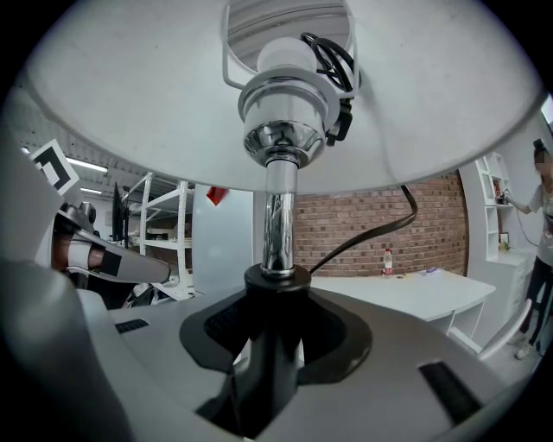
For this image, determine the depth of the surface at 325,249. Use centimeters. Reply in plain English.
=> The depth of the surface at 325,249 is 110.8 centimeters.
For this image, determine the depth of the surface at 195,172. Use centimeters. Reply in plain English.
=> The depth of the surface at 195,172 is 11.8 centimeters.
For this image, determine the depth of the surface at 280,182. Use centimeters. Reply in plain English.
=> The depth of the surface at 280,182 is 7.5 centimeters.
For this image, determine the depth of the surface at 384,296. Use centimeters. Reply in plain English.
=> The depth of the surface at 384,296 is 52.3 centimeters.
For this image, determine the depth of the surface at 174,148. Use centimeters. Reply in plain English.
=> The depth of the surface at 174,148 is 9.8 centimeters.
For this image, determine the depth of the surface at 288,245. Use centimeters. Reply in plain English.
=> The depth of the surface at 288,245 is 7.5 centimeters.
